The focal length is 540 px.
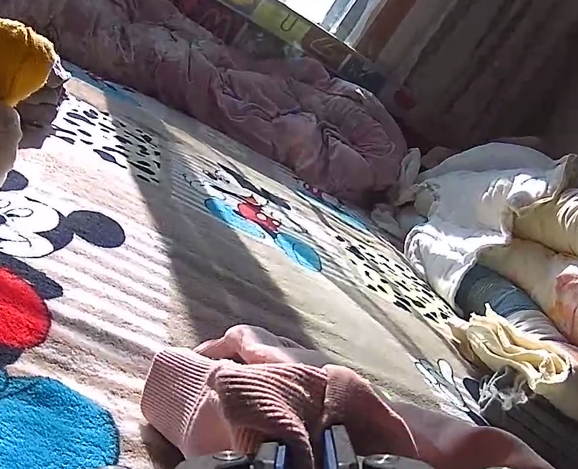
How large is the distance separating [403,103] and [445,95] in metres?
0.168

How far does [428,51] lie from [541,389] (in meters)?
1.502

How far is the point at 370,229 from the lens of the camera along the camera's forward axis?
4.153 ft

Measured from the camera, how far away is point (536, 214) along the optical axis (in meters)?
0.981

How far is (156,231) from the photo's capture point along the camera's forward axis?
50.1cm

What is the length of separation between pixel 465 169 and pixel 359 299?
32.44 inches

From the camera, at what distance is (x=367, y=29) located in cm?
175.3

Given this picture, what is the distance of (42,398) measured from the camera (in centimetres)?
23.0

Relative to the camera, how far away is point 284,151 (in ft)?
4.722

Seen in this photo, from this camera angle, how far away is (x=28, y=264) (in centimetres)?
33.1

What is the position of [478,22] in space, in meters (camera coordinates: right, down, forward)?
(0.669, -0.786, 1.739)

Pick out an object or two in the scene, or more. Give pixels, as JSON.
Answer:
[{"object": "ribbed cuff", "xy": [268, 404]}]

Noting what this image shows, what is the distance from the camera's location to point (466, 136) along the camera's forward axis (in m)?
1.885

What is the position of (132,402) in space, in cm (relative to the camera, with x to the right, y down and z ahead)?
(-8.5, 8.8, 26.9)

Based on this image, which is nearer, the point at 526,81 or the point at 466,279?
the point at 466,279

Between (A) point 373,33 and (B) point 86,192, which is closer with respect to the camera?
(B) point 86,192

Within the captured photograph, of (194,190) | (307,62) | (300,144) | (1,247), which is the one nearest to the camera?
(1,247)

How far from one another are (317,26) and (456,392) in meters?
1.393
